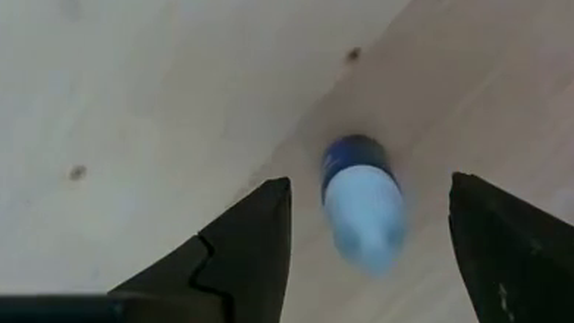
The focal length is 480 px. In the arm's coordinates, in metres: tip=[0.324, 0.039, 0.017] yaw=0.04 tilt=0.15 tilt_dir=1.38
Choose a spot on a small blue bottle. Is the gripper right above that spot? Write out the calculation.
Small blue bottle: pixel (360, 201)
Spot straight below the gripper: (366, 187)
Gap right in the image ≈ -0.003 m
Gap up in the image ≈ 0.002 m
Image right, in the arm's axes = (cos(yaw), sin(yaw)) = (cos(0.04), sin(0.04)) = (0.999, 0.040)
Image up, in the arm's axes = (-sin(yaw), cos(yaw)) = (-0.040, 0.999)
Move = gap right × image right + gap up × image up = -0.003 × (0.999, 0.040) + 0.002 × (-0.040, 0.999) = (-0.003, 0.002) m
Target = tip + move = (0.324, 0.039) + (-0.003, 0.002) = (0.321, 0.041) m
Length of the move = √((-0.003)² + 0.002²) = 0.004 m
Lined up (within 0.02 m)? 0.004 < 0.02, so yes
